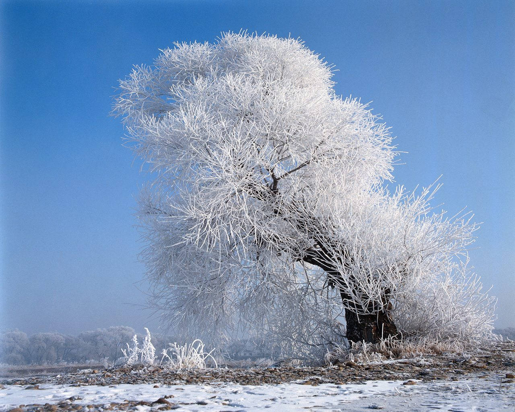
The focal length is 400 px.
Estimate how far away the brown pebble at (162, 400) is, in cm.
247.7
